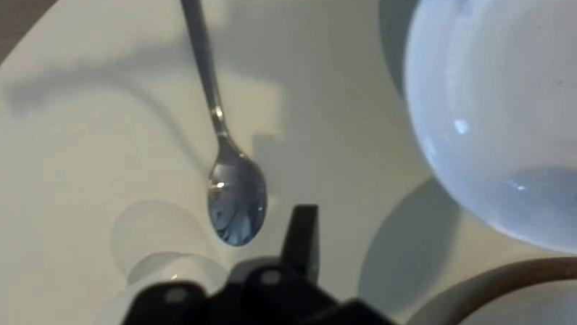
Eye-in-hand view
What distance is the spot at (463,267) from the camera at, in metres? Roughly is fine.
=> 0.33 m.
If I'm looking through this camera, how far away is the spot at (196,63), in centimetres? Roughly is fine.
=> 34 cm.
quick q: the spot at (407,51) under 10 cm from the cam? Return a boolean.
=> False
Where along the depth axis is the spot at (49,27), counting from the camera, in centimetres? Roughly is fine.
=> 36 cm.
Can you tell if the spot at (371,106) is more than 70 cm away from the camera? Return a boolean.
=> False
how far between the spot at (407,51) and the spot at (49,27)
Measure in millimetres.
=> 233 mm.
